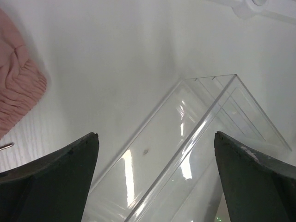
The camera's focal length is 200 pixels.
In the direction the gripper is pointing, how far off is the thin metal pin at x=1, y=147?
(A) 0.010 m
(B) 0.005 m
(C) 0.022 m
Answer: (C) 0.022 m
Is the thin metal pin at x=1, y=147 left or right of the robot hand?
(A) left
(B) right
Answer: (A) left
